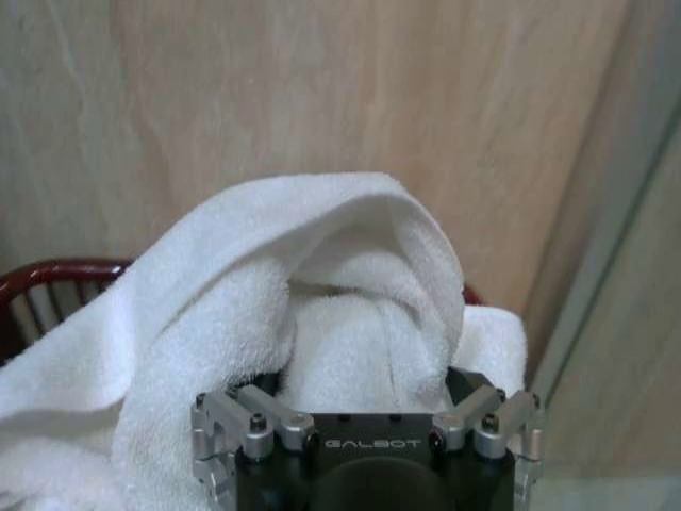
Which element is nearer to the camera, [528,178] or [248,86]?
[248,86]

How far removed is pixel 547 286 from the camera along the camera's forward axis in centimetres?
32.4

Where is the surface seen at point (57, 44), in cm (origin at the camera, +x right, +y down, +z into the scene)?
(-19.4, -11.0, 23.2)

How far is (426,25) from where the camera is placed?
0.783 feet

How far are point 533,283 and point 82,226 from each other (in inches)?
16.22

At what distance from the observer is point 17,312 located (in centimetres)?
29.5

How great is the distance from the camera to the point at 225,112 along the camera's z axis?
25.6 cm

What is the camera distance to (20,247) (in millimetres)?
298

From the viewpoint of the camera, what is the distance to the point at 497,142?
0.278 meters

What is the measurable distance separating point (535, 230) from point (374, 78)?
0.184 metres

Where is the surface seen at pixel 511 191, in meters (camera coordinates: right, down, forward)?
(0.144, -0.045, 0.297)

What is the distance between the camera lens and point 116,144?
0.262m

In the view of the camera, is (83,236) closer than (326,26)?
No

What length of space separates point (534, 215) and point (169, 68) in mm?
310

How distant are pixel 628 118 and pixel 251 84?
27.2 centimetres

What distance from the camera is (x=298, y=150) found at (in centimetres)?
27.1
